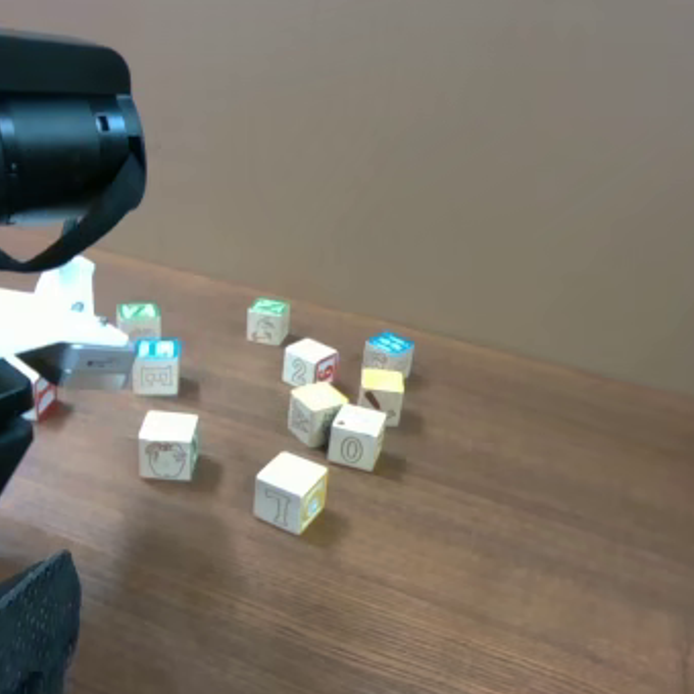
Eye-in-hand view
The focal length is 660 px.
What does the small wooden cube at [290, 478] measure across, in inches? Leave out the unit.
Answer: 1.6
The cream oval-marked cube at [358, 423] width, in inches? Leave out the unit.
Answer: 1.3
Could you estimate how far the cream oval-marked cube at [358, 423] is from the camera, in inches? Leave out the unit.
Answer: 16.7
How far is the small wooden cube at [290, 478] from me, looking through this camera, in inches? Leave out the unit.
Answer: 14.3
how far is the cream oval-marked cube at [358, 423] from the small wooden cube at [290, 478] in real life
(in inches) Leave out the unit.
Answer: 2.8
